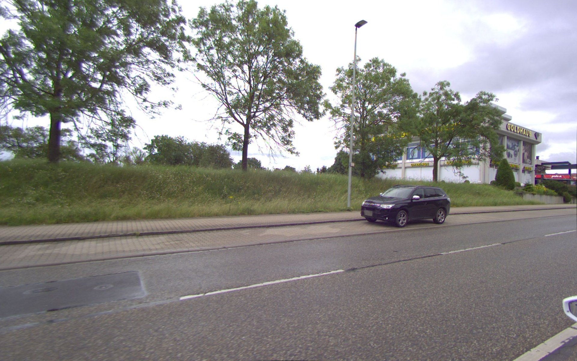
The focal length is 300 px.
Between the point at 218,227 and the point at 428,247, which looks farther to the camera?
the point at 218,227

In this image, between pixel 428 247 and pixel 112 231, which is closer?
pixel 428 247

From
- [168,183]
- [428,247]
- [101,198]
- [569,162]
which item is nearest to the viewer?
[428,247]

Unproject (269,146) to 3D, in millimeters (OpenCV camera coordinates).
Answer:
(-1543, -2485, 21244)

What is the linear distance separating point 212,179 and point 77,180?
21.3 ft

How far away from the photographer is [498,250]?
7288mm

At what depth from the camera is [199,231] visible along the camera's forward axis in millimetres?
9774

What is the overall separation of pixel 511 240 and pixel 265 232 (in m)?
7.37

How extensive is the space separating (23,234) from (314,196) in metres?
11.8

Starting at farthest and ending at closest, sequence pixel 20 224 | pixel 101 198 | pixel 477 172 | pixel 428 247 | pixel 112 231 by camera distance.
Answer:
pixel 477 172, pixel 101 198, pixel 20 224, pixel 112 231, pixel 428 247

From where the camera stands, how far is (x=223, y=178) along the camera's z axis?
18.0 metres

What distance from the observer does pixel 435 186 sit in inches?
1092

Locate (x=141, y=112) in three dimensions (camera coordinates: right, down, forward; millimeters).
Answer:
(-8136, -3703, 16182)

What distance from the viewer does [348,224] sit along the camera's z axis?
11.9m

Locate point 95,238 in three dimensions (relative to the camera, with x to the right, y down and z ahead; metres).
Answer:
(-5.45, 1.48, 8.26)

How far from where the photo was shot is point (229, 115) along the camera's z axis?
20111 mm

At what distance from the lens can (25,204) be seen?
11645 millimetres

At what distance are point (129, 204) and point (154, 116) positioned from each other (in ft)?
18.9

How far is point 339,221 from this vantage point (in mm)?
12783

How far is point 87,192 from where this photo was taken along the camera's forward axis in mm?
13325

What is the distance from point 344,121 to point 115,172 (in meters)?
18.0

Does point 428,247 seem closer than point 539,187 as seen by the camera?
Yes

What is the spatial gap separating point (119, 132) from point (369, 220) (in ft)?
39.2
